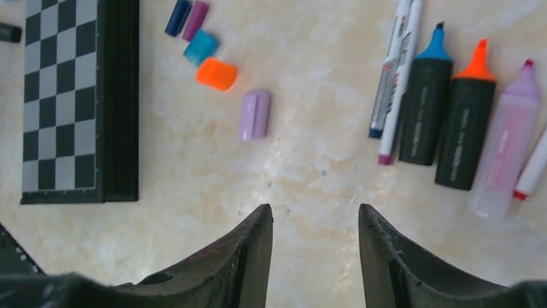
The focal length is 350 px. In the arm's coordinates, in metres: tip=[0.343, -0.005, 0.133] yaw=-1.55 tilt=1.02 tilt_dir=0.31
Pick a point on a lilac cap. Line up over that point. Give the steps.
Lilac cap: at (256, 98)
Where the gripper would land: (385, 205)
Gap right in the image ~ -0.106 m
Gap up in the image ~ 0.089 m
Image right, in the arm's axes = (cos(yaw), sin(yaw)) = (cos(-1.55), sin(-1.55)) = (0.021, -1.000)
Image up, in the arm's axes = (-sin(yaw), cos(yaw)) = (1.000, 0.021)
Move = gap right * image right + gap up * image up = -0.106 * (0.021, -1.000) + 0.089 * (1.000, 0.021) = (0.087, 0.108) m
New position = tip + move = (0.343, -0.005) + (0.087, 0.108) = (0.430, 0.103) m
Distance to move = sqrt(0.087**2 + 0.108**2) = 0.139 m
Lined up before the move (within 0.02 m)? 0.139 >= 0.02, so no
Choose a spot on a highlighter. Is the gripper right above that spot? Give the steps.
Highlighter: at (473, 83)
Where the gripper would land: (385, 205)
Gap right in the image ~ 0.064 m
Gap up in the image ~ 0.080 m
Image right, in the arm's axes = (cos(yaw), sin(yaw)) = (cos(-1.55), sin(-1.55)) = (0.021, -1.000)
Image up, in the arm's axes = (-sin(yaw), cos(yaw)) = (1.000, 0.021)
Move = gap right * image right + gap up * image up = 0.064 * (0.021, -1.000) + 0.080 * (1.000, 0.021) = (0.081, -0.062) m
New position = tip + move = (0.343, -0.005) + (0.081, -0.062) = (0.424, -0.067) m
Distance to move = sqrt(0.081**2 + (-0.062)**2) = 0.102 m
Lined up (within 0.02 m)? 0.102 >= 0.02, so no
